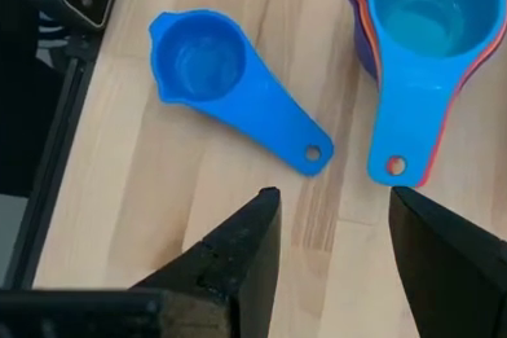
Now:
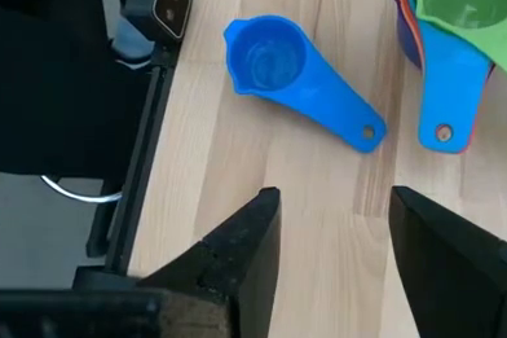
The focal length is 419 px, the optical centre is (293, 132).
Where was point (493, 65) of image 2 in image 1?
[456, 93]
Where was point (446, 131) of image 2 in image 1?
[400, 163]
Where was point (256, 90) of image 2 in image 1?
[186, 99]
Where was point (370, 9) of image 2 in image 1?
[324, 8]
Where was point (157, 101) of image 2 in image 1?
[72, 101]
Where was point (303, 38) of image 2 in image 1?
[243, 40]
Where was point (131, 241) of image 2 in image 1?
[35, 267]
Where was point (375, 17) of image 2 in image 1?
[330, 18]
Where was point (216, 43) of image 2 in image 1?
[145, 36]
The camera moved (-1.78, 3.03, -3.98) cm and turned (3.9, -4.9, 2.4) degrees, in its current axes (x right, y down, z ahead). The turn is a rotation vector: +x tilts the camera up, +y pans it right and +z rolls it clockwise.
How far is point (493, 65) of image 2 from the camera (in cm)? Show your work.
In image 1: (456, 93)
Lens distortion: small
With the camera's turn undone = (456, 93) rotated by (-3.9, 4.9, -2.4) degrees = (497, 113)
Disparity in y = 113 - 65 = 48 px
Pixels from centre = 113 - 132 = -19 px
Depth = (focal length × move down - pixels from centre × move ahead) / disparity = (419 × 3.03 - (-19) × (-3.98)) / 48 = (1269.57 - 75.62) / 48 = 1193.95 / 48 = 24.9 cm
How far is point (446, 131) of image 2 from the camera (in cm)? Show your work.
In image 1: (400, 163)
Lens distortion: small
With the camera's turn undone = (400, 163) rotated by (-3.9, 4.9, -2.4) degrees = (442, 188)
Disparity in y = 188 - 131 = 57 px
Pixels from centre = 188 - 132 = 56 px
Depth = (focal length × move down - pixels from centre × move ahead) / disparity = (419 × 3.03 - 56 × (-3.98)) / 57 = (1269.57 - (-222.88)) / 57 = 1492.45 / 57 = 26.2 cm
